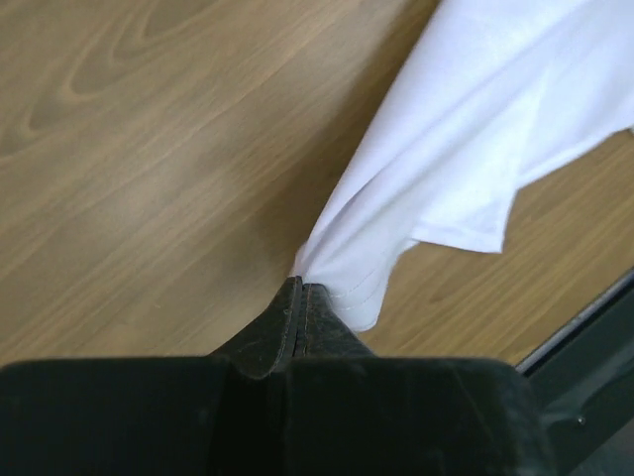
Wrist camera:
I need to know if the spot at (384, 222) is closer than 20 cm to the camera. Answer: no
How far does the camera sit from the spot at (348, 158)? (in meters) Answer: about 0.285 m
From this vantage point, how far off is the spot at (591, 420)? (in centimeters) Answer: about 38.4 cm
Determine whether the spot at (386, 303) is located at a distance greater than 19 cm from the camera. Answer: yes
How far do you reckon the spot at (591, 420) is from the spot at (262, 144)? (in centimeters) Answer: about 41.5 cm
